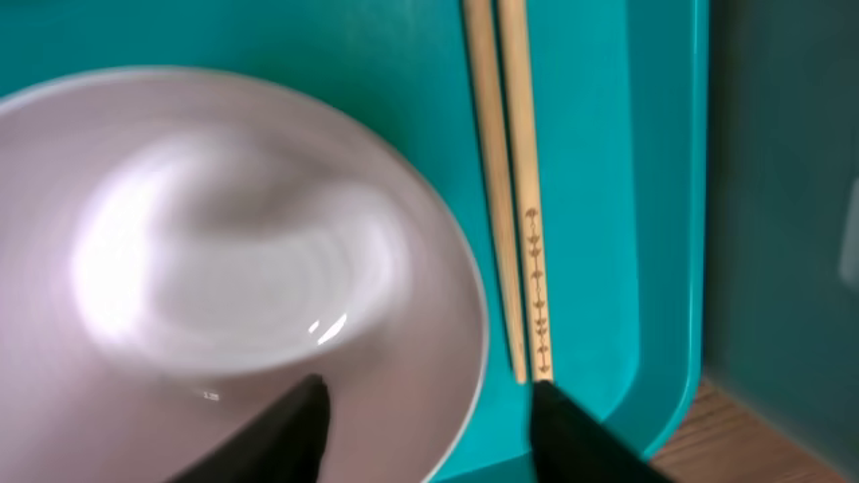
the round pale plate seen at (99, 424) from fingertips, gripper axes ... left by 90 mm; down by 25 mm; forward by 13 mm
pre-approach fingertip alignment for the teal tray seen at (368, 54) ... left by 16 mm; up by 66 mm
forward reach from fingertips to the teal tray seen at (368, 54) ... 60 mm
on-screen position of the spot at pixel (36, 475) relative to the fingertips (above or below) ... below
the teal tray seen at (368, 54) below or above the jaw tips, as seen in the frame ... above
